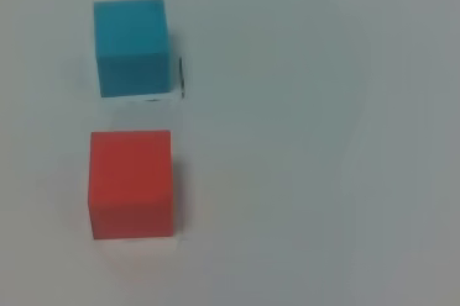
Input: Scanning the camera image from right to left, does the sky-blue cube at (127, 45) show up earlier than the gripper?
Output: no
Input: Imagine arms parked at each side of the frame. Which arm, right or left, would need to stretch less to reach the red cube at (130, 181)?
Output: left
